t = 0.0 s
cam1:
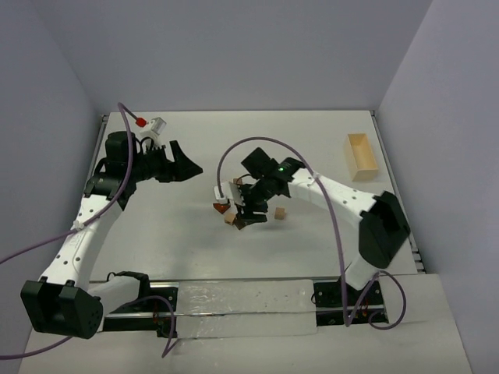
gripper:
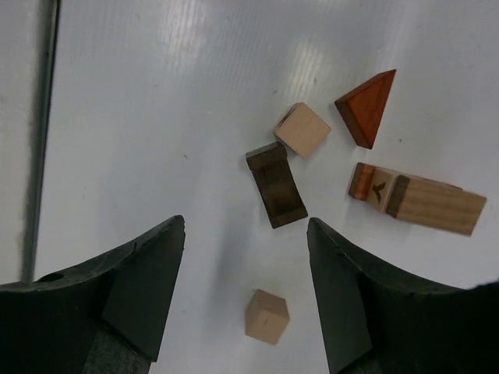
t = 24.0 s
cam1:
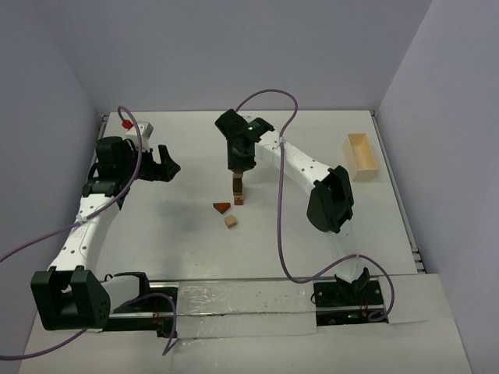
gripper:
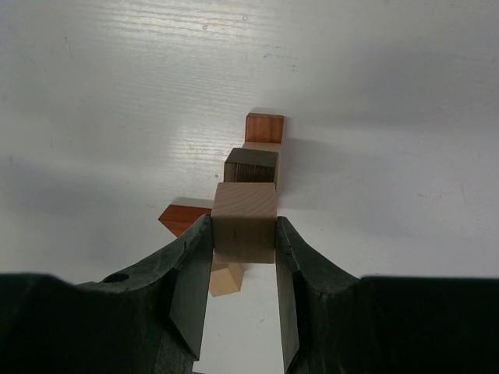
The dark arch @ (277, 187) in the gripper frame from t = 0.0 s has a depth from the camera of 24.6 centimeters.
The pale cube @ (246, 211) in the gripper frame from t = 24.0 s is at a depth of 13.9 centimeters.
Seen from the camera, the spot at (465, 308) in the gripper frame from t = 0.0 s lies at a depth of 4.1 centimeters.
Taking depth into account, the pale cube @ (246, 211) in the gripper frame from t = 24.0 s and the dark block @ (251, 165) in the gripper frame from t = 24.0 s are 4.4 centimeters apart.
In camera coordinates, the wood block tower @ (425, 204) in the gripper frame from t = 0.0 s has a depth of 20.7 centimeters.
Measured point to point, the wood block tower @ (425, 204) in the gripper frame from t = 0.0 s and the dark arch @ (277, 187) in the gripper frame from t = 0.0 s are 10.6 centimeters apart.
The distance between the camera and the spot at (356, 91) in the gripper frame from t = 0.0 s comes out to 22.3 centimeters.
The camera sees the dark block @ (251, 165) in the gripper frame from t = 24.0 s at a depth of 17.7 centimeters.
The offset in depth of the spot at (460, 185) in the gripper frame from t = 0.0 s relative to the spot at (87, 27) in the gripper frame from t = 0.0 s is 4.2 centimeters.
